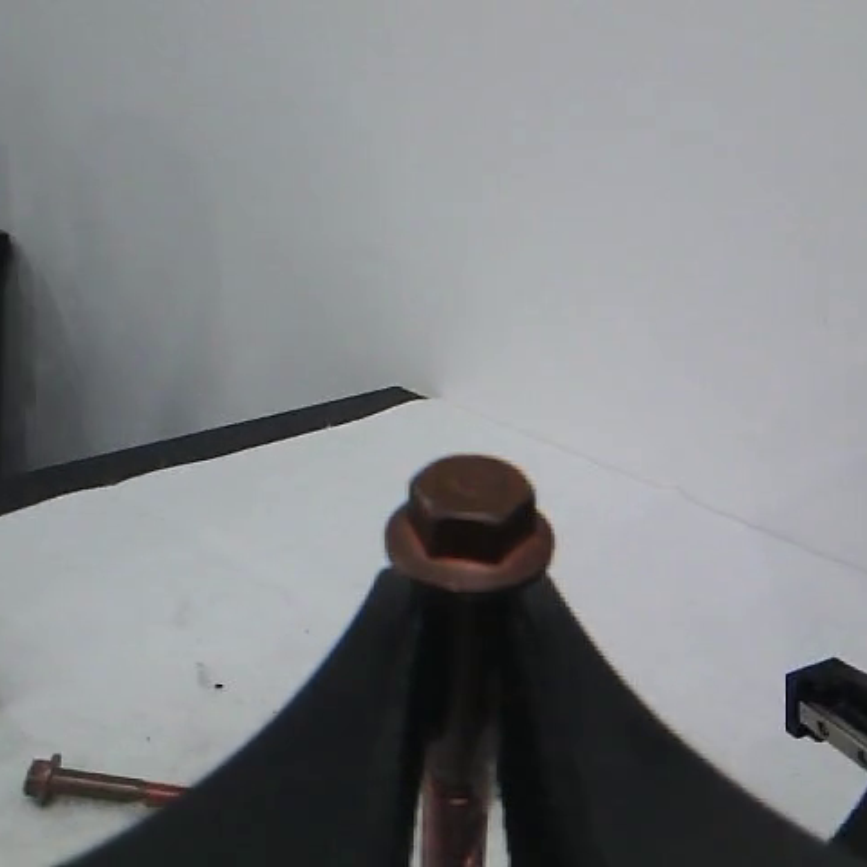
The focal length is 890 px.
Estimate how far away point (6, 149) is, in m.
1.317
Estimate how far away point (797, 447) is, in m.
0.695
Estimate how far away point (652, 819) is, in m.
0.065
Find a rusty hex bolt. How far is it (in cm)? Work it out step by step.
Location: (472, 533)
Opposite edges: (389, 523), (548, 523)
Size in the image = 548 - 389 = 159 px
Actual size ~ 1.8 cm
Distance = focal length * actual size / size in the image = 890 * 1.8 / 159 = 10.1 cm
